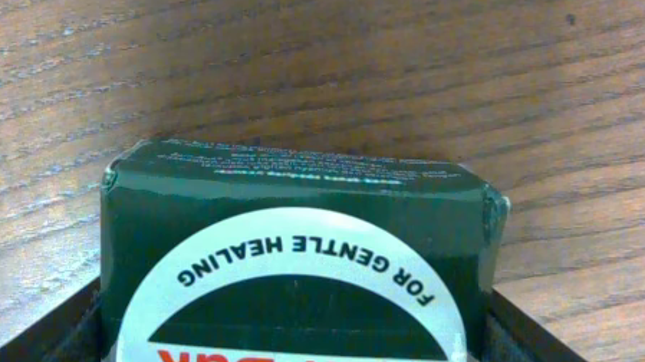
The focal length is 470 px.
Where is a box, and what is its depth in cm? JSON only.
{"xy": [299, 262], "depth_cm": 6.8}
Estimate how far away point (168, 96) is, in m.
0.09
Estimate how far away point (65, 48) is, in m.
0.09
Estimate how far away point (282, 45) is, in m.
0.09
